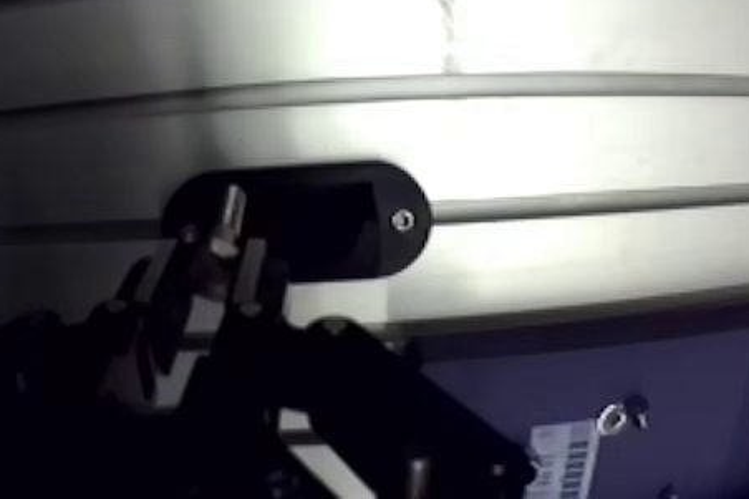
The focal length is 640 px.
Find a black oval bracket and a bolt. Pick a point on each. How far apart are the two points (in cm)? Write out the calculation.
Black oval bracket: at (340, 214), depth ≈ 23.3 cm
Bolt: at (401, 221), depth ≈ 24.0 cm
Gap in the image plane ≈ 2.4 cm
Depth gap = 24.0 − 23.3 = 0.7 cm
Distance = √(gap in the image plane² + depth gap²) = √(2.4² + 0.7²) = 2.5 cm
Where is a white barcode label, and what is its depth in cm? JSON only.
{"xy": [564, 441], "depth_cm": 26.8}
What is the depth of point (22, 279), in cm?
25.7
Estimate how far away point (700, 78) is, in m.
0.242
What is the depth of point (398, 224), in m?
0.240
